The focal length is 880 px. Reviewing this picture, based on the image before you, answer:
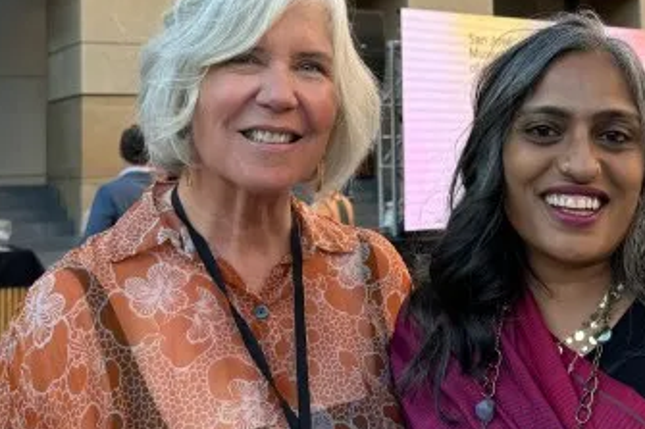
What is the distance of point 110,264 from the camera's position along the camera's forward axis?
128 cm

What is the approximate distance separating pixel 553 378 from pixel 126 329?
23.4 inches

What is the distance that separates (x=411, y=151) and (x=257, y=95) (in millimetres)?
6796

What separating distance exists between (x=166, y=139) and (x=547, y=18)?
0.62 m

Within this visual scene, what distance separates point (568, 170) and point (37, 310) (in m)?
0.75

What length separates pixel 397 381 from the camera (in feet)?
4.42

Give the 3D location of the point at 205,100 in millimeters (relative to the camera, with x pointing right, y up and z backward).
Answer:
(-165, 160, -1276)

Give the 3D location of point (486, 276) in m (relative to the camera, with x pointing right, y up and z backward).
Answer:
(0.26, -0.10, -1.36)

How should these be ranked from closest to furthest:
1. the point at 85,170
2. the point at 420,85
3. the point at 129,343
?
the point at 129,343 < the point at 420,85 < the point at 85,170

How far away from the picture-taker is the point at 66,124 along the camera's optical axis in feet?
37.4

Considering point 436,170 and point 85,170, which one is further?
point 85,170

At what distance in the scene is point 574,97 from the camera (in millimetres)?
1243

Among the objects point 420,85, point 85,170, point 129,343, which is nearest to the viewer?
point 129,343

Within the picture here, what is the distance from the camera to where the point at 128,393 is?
1200mm

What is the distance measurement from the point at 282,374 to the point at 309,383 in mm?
43

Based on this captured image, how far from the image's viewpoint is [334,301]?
4.58 feet

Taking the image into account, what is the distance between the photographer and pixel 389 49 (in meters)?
8.80

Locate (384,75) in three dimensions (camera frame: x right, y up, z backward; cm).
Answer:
(65, 144, -926)

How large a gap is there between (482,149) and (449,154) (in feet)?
21.9

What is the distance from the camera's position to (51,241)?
1089 cm

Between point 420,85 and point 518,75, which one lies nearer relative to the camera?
point 518,75

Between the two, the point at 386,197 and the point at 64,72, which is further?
the point at 64,72

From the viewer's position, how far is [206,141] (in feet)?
4.28
